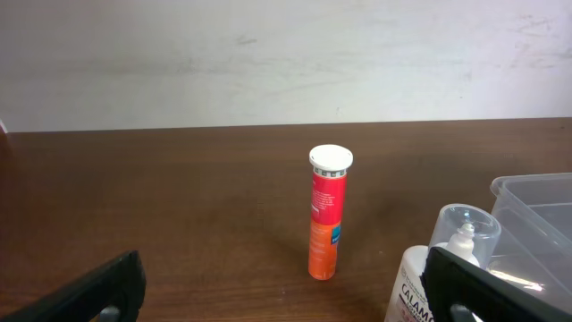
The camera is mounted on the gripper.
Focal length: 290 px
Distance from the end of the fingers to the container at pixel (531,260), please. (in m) ~0.255m
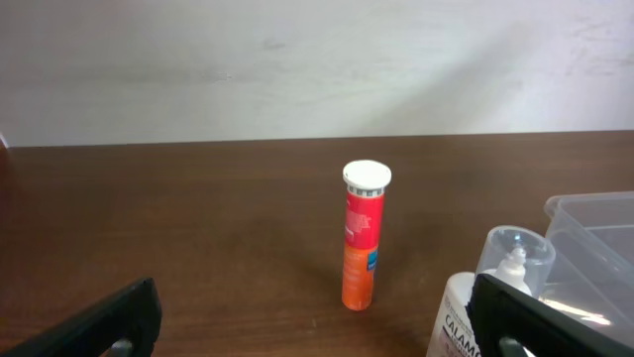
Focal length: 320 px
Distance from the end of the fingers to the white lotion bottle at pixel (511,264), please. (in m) ~0.133m
